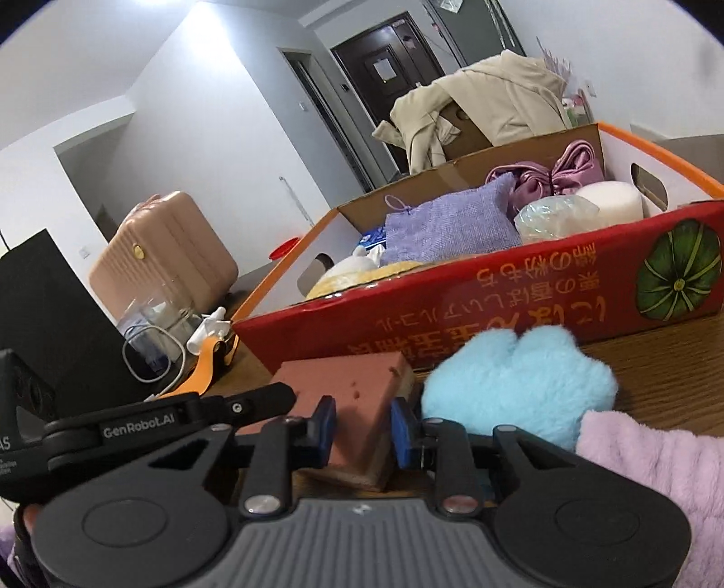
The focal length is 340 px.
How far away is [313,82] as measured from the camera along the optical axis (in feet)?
10.165

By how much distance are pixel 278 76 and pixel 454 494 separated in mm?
3383

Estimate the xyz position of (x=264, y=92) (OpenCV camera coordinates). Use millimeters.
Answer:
(-814, -1909, 2174)

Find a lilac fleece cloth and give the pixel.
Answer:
(656,457)

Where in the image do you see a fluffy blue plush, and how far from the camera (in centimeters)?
[516, 389], 12.5 centimeters

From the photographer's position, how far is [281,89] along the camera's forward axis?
239.2 cm

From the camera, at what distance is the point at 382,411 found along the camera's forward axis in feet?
0.520

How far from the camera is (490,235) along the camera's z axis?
242 millimetres

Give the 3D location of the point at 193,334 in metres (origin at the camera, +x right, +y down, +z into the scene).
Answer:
(-0.248, 0.011, 0.445)

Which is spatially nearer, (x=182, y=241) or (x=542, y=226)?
(x=542, y=226)

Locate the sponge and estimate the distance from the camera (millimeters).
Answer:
[358,407], 166 millimeters

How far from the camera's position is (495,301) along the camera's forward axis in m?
0.158

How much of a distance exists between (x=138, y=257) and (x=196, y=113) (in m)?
2.790

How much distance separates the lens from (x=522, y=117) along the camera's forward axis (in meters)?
0.709

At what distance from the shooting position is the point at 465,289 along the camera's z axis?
0.517 feet

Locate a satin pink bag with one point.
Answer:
(561, 174)

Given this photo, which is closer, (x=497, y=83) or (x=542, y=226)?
(x=542, y=226)

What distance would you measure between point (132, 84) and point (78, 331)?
3.599m

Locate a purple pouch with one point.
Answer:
(448, 226)

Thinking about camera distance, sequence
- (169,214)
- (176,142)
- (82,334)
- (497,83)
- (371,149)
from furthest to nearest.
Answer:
(371,149) → (176,142) → (497,83) → (169,214) → (82,334)

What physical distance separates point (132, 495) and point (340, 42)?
5.024 m

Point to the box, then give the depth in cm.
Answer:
(453, 308), 16.8 cm

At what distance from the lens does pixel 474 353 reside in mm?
155
